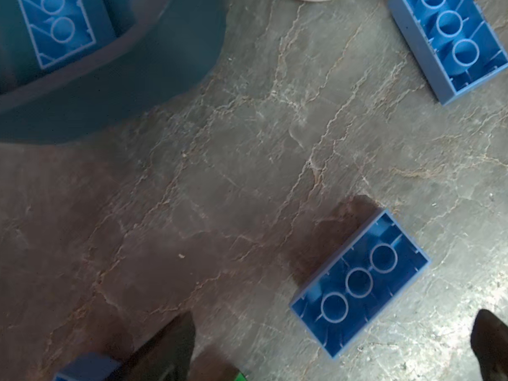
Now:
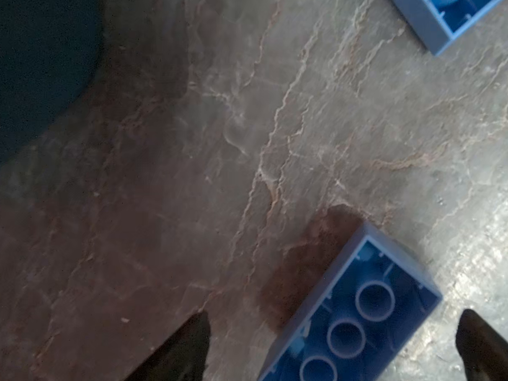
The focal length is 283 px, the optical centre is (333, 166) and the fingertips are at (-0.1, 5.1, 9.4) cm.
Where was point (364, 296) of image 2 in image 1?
[376, 253]
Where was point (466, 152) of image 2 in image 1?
[456, 174]
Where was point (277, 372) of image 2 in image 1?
[305, 300]
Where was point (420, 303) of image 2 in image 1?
[414, 266]
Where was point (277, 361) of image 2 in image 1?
[307, 290]
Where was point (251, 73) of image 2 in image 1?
[316, 93]
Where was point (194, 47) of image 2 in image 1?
[280, 69]
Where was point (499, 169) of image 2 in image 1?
[478, 190]
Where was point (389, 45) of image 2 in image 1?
[413, 93]
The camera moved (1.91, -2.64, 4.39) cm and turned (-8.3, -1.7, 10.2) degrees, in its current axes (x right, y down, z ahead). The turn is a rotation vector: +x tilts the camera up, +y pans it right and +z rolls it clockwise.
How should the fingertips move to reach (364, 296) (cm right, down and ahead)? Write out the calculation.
Same point in image 1: (376, 253)
Lens distortion: small
Without the rotation = (376, 253) rotated by (8.3, 1.7, -10.2) degrees = (394, 201)
Disparity in y = 201 - 296 = -95 px
Pixels from centre = 201 - 166 = 35 px
Depth = (focal length * move down - pixels from centre * move ahead) / disparity = (283 * (-2.64) - 35 * 4.39) / (-95) = (-747.12 - 153.65) / (-95) = -900.77 / (-95) = 9.5 cm
Right of the camera ≈ 1.0 cm
Down from the camera ≈ 4.1 cm
From the fingertips = (right, down, depth) - fingertips = (1.0, 4.1, 9.5) - (-0.1, 5.1, 9.4) = (1.1, -1.0, 0.1) cm
Would the fingertips close on that exact spot? maybe
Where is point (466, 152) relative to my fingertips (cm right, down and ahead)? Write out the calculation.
Same point in image 1: (456, 174)
Lens distortion: small
Without the rotation = (456, 174) rotated by (8.3, 1.7, -10.2) degrees = (463, 110)
Disparity in y = 110 - 152 = -42 px
Pixels from centre = 110 - 166 = -56 px
Depth = (focal length * move down - pixels from centre * move ahead) / disparity = (283 * (-2.64) - (-56) * 4.39) / (-42) = (-747.12 - (-245.84)) / (-42) = -501.28 / (-42) = 11.9 cm
Right of the camera = (x - centre x) * depth / focal length = (466 - 333) * 11.9 / 283 = 5.6 cm
Down from the camera = (y - centre y) * depth / focal length = (152 - 166) * 11.9 / 283 = -0.6 cm
From the fingertips = (right, down, depth) - fingertips = (5.6, -0.6, 11.9) - (-0.1, 5.1, 9.4) = (5.7, -5.7, 2.5) cm
Would the fingertips close on that exact spot? no
